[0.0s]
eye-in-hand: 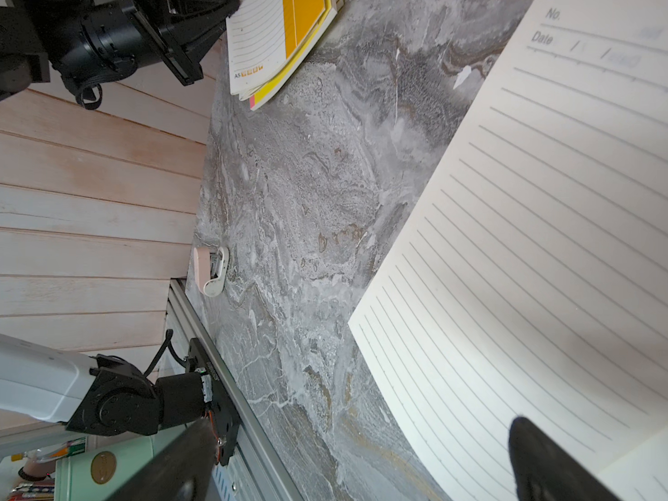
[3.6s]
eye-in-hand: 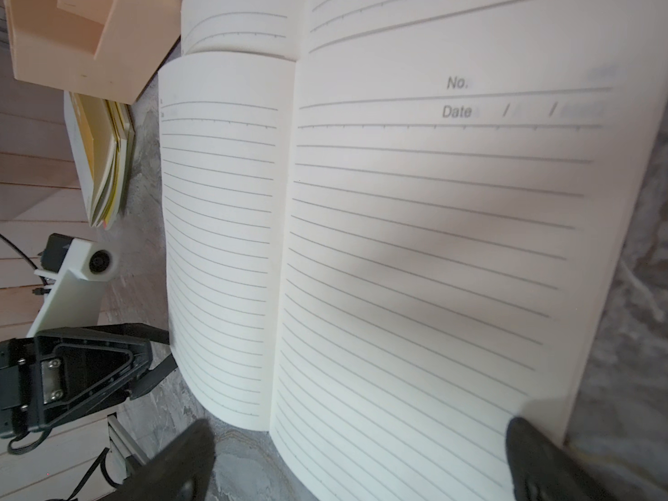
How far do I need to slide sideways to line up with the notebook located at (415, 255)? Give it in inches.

Right: 0.8 in

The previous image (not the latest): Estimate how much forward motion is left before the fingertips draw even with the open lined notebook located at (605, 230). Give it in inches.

2.3 in

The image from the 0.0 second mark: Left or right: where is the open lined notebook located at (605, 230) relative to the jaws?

Right

